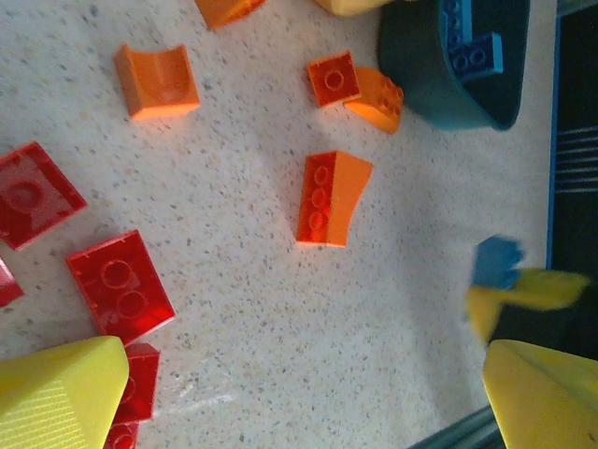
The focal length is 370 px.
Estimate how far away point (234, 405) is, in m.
0.228
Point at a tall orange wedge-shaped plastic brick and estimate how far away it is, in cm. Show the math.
Position in the image: (337, 177)
Edges: (329, 245), (341, 151)
Size in pixels = sqrt((341 - 329)^2 + (245 - 151)^2) = 95 px
Physical size: about 6.3 cm
Distance = focal length * physical size / size in pixels = 370 * 6.3 / 95 = 24.5 cm
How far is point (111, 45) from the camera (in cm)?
18.1
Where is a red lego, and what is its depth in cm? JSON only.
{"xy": [38, 198], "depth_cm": 14.5}
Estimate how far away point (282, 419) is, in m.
0.253
